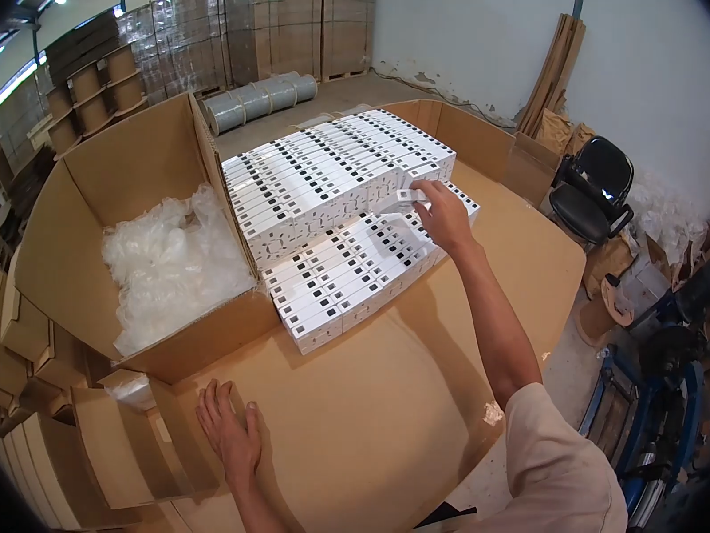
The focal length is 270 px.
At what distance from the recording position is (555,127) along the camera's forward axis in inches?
74.23

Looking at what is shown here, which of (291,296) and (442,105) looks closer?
(291,296)

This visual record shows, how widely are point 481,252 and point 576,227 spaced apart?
154.0cm

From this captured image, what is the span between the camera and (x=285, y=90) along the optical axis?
2.545 m

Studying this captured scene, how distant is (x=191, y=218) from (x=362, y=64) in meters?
4.475

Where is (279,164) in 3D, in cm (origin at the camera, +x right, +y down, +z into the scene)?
(-15.7, -20.8, 52.1)

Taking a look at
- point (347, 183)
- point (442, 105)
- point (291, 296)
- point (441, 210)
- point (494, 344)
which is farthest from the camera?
point (442, 105)

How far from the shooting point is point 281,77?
9.182ft

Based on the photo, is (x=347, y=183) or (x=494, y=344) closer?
(x=494, y=344)

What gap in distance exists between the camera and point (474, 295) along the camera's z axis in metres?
0.382

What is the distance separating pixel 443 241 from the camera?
41.5 cm

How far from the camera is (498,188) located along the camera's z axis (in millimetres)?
817

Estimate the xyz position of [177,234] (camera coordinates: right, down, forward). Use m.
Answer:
(-0.345, -0.057, 0.445)

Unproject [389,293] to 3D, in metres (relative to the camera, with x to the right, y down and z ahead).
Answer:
(0.067, 0.053, 0.525)

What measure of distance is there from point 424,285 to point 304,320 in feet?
0.922

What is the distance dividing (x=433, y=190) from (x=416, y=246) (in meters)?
0.143

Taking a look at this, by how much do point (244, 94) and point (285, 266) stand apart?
9.292 feet

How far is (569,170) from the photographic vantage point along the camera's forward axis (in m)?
1.424

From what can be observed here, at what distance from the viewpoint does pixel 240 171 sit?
1.650 ft

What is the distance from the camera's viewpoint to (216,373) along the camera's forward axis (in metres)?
0.443

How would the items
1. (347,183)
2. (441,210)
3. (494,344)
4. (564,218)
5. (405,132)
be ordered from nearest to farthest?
(494,344) < (441,210) < (347,183) < (405,132) < (564,218)

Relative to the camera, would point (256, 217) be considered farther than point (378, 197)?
No

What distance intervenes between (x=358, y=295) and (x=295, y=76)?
3.438 metres
